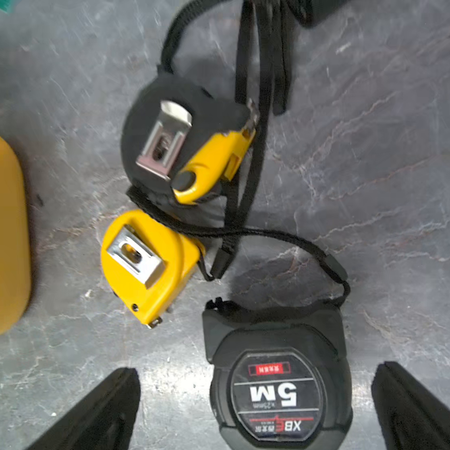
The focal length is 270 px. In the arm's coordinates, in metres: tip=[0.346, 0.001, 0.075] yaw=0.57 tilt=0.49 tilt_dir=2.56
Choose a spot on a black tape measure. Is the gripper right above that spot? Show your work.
Black tape measure: pixel (281, 390)
Where the gripper would land: (271, 350)
Offset right in the picture ≈ 0.006 m
Offset up in the picture ≈ -0.015 m
Picture right, in the arm's axes = (cos(yaw), sin(yaw)) = (cos(0.57), sin(0.57)) = (0.842, 0.540)
Picture up, in the arm's axes = (-sin(yaw), cos(yaw)) = (-0.540, 0.842)
Move = offset right * picture right + offset up * picture up = 0.006 * (0.842, 0.540) + (-0.015) * (-0.540, 0.842) = (0.013, -0.009) m
Target = tip + move = (0.346, 0.001) + (0.013, -0.009) = (0.359, -0.008) m
Length of the move = sqrt(0.013^2 + (-0.009)^2) = 0.016 m
Lined up (within 0.02 m)? 0.016 < 0.02, so yes
